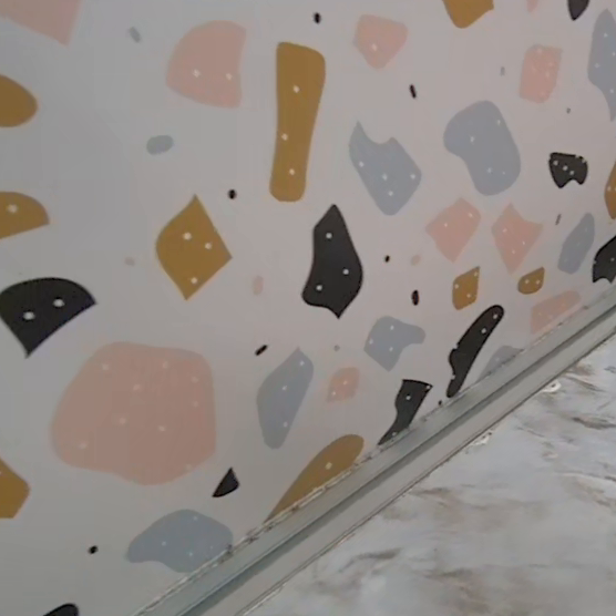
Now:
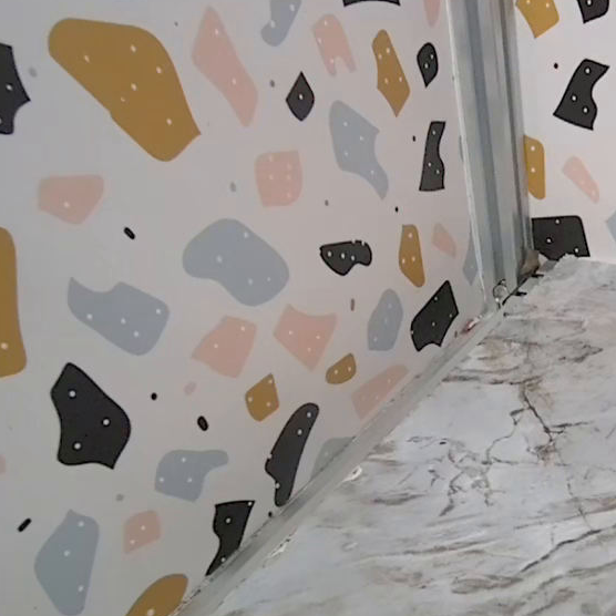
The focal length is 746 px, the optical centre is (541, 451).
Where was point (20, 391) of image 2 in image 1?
[292, 220]
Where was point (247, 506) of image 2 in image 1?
[425, 389]
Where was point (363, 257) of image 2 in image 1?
[580, 175]
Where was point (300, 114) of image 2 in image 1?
[574, 14]
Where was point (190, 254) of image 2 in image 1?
[451, 127]
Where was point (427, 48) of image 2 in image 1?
out of view
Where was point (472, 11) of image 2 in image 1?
out of view
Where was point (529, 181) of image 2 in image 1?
out of view
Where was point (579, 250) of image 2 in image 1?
out of view
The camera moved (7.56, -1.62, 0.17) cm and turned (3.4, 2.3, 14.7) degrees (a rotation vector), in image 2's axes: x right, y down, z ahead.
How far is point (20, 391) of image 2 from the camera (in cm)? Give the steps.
Same point in image 1: (292, 220)
Lens distortion: small, but non-square pixels can throw off triangulation
Estimated depth ≈ 28.4 cm
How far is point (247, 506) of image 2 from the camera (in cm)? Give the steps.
Same point in image 1: (425, 389)
Lens distortion: small
With the camera's turn undone = (425, 389) rotated by (-3.4, -2.3, -14.7) degrees = (388, 468)
Parallax in x = 388 − 247 = 141 px
Pixels from centre = 388 − 541 = -153 px
Depth = (focal length × move right − pixels from centre × move ahead) / parallax = (746 × 7.56 − (-153) × 0.17) / 141 = (5639.76 − (-26.01)) / 141 = 5665.77 / 141 = 40.2 cm
